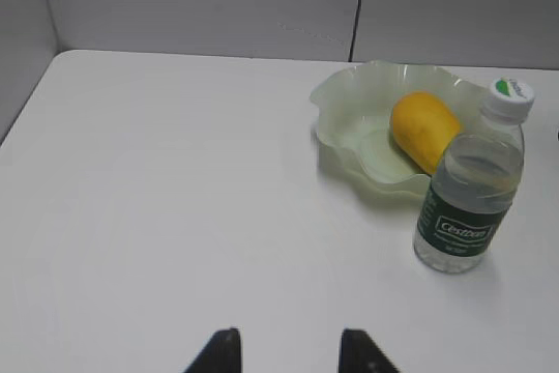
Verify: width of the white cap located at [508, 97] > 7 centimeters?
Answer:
no
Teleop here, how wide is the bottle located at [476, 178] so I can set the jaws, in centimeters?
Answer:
roughly 5.8 centimeters
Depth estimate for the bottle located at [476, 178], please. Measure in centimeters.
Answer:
roughly 37.9 centimeters
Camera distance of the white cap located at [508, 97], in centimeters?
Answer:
roughly 34.0 centimeters
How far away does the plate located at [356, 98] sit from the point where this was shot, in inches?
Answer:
roughly 23.0 inches
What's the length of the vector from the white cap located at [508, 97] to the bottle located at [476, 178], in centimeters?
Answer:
roughly 6.3 centimeters
